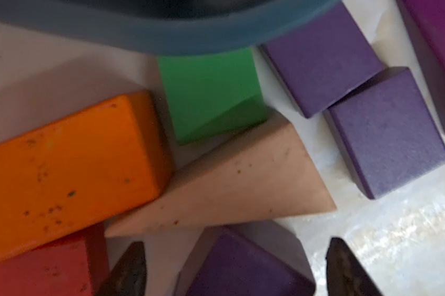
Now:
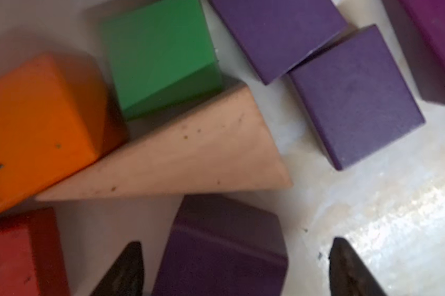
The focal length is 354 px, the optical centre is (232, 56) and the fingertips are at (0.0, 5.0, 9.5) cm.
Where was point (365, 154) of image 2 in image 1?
[395, 185]
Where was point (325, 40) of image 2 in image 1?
[363, 79]
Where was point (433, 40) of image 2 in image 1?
out of view
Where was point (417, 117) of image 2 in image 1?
[443, 153]
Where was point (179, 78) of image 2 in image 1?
[226, 109]
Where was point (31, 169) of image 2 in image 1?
[100, 199]
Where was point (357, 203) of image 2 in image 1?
[382, 227]
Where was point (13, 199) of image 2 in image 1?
[82, 224]
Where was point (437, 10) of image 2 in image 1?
out of view
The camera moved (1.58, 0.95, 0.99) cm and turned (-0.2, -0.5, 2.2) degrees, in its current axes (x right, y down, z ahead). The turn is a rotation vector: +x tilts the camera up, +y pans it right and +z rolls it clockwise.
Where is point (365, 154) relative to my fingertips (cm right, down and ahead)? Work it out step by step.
In image 1: (395, 185)
Lens distortion: small
Without the rotation = (395, 185) rotated by (0.2, 0.5, -2.2) degrees = (403, 178)
Shift in x = 403 - 365 = 38 px
Pixels from centre = 403 - 232 = 171 px
Depth = (focal length × move right - pixels from centre × move ahead) / shift = (354 × 1.58 - 171 × 0.99) / 38 = (559.32 - 169.29) / 38 = 390.03 / 38 = 10.3 cm
Right of the camera ≈ 3.9 cm
Down from the camera ≈ 2.7 cm
From the fingertips = (right, down, depth) - fingertips = (3.9, 2.7, 10.3) - (0.0, 5.0, 9.5) = (3.9, -2.3, 0.8) cm
Is that point where the fingertips would close? no
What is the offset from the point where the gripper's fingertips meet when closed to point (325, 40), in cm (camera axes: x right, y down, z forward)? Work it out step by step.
In image 1: (363, 79)
Lens distortion: small
Without the rotation = (363, 79) rotated by (0.2, 0.5, -2.2) degrees = (367, 73)
Shift in x = 367 - 325 = 42 px
Pixels from centre = 367 - 232 = 135 px
Depth = (focal length × move right - pixels from centre × move ahead) / shift = (354 × 1.58 - 135 × 0.99) / 42 = (559.32 - 133.65) / 42 = 425.67 / 42 = 10.1 cm
Right of the camera = (x - centre x) × depth / focal length = (325 - 232) × 10.1 / 354 = 2.7 cm
Down from the camera = (y - centre y) × depth / focal length = (40 - 56) × 10.1 / 354 = -0.5 cm
From the fingertips = (right, down, depth) - fingertips = (2.7, -0.5, 10.1) - (0.0, 5.0, 9.5) = (2.7, -5.5, 0.6) cm
Is that point where the fingertips would close? no
